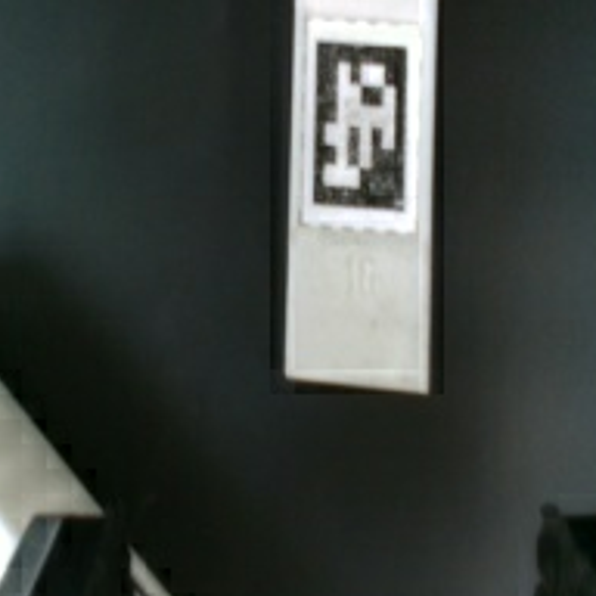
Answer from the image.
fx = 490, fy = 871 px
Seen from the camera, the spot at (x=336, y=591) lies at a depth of 5.2 in.
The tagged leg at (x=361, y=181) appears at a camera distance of 4.1 in.
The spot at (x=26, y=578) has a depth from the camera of 2.8 in.
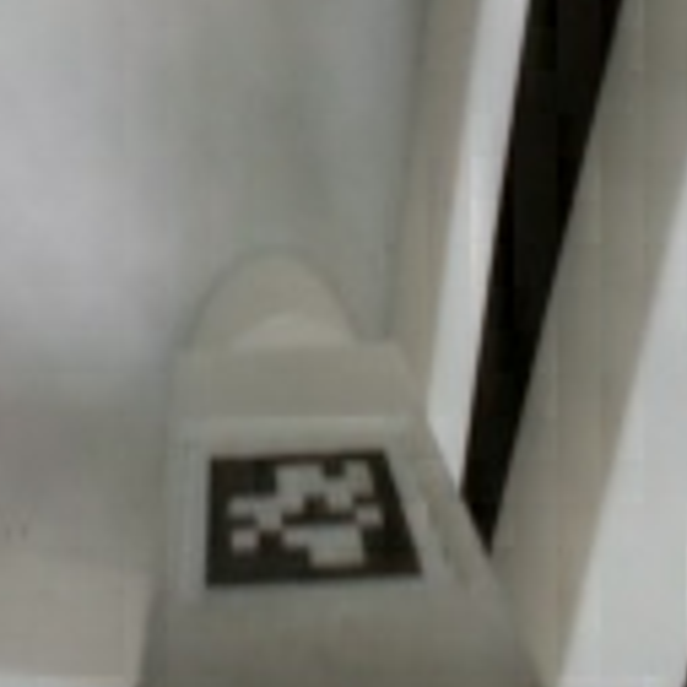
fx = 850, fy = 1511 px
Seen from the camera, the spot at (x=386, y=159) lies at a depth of 5.7 in.
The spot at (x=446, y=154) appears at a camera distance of 5.1 in.
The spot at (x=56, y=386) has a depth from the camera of 5.5 in.
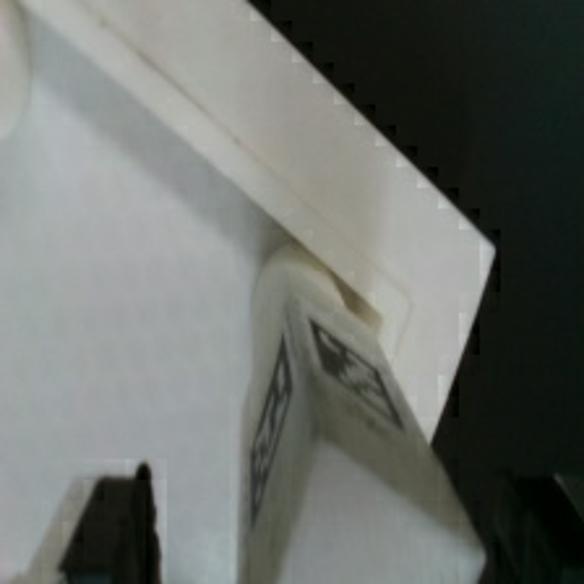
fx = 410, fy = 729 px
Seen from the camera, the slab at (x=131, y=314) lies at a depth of 5.9 in.
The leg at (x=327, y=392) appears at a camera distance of 2.8 in.
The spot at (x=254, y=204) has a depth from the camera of 5.8 in.
